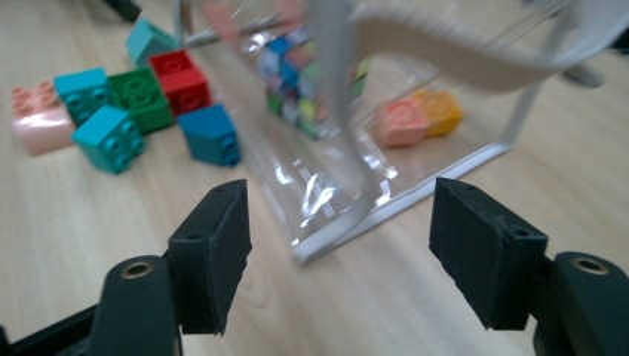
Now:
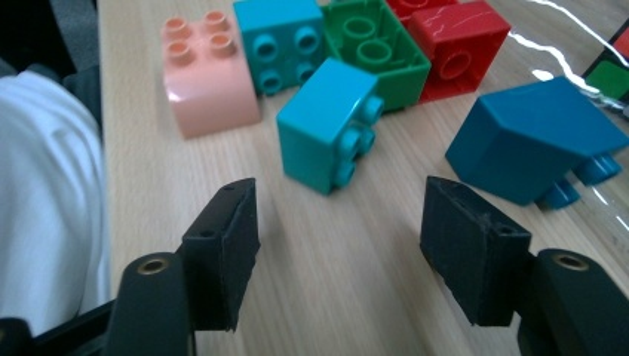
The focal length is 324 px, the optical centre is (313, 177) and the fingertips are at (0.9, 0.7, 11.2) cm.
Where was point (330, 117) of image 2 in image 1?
[98, 133]
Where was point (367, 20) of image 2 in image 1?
[139, 81]
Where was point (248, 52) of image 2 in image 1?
[67, 104]
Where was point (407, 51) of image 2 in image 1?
[158, 96]
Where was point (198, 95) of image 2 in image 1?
[34, 130]
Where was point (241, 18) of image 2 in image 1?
[58, 86]
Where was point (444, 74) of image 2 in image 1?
[183, 107]
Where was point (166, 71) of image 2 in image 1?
[14, 118]
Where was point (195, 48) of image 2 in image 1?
[31, 104]
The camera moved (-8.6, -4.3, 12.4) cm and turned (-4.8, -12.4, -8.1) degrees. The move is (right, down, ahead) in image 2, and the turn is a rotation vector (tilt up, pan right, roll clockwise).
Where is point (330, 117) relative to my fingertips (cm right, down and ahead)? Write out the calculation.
Same point in image 1: (98, 133)
Lens distortion: small
Without the rotation = (98, 133) rotated by (4.8, 12.4, 8.1) degrees = (194, 88)
Disparity in x = 194 - 330 = -136 px
Pixels from centre = 194 - 313 = -119 px
Depth = (focal length * move right - pixels from centre * move ahead) / disparity = (324 * (-8.6) - (-119) * 12.4) / (-136) = (-2786.4 - (-1475.6)) / (-136) = -1310.8 / (-136) = 9.6 cm
Right of the camera = (x - centre x) * depth / focal length = (330 - 313) * 9.6 / 324 = 0.5 cm
Down from the camera = (y - centre y) * depth / focal length = (117 - 177) * 9.6 / 324 = -1.8 cm
Offset = (right, down, depth) - fingertips = (0.5, -1.8, 9.6) - (0.9, 0.7, 11.2) = (-0.4, -2.5, -1.6) cm
Is that point where the fingertips would close? no
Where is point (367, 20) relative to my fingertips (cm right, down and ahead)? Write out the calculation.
Same point in image 1: (139, 81)
Lens distortion: small
Without the rotation = (139, 81) rotated by (4.8, 12.4, 8.1) degrees = (233, 42)
Disparity in x = 233 - 367 = -134 px
Pixels from centre = 233 - 313 = -80 px
Depth = (focal length * move right - pixels from centre * move ahead) / disparity = (324 * (-8.6) - (-80) * 12.4) / (-134) = (-2786.4 - (-992)) / (-134) = -1794.4 / (-134) = 13.4 cm
Right of the camera = (x - centre x) * depth / focal length = (367 - 313) * 13.4 / 324 = 2.2 cm
Down from the camera = (y - centre y) * depth / focal length = (20 - 177) * 13.4 / 324 = -6.5 cm
Offset = (right, down, depth) - fingertips = (2.2, -6.5, 13.4) - (0.9, 0.7, 11.2) = (1.3, -7.2, 2.2) cm
Is that point where the fingertips would close? no
